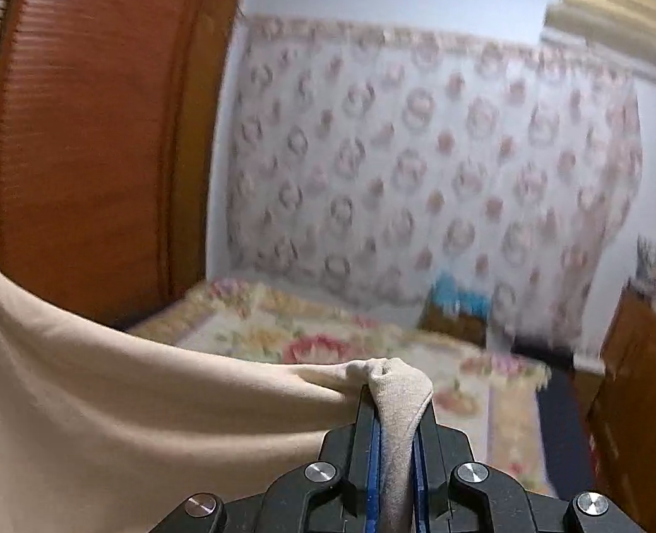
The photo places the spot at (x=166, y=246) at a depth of 1.29 metres.
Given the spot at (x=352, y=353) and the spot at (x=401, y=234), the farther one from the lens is the spot at (x=401, y=234).
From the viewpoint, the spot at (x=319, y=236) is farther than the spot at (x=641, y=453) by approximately 1.12 metres.
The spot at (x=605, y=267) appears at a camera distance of 1.72 metres.
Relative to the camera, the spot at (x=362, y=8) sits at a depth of 1.80 metres.
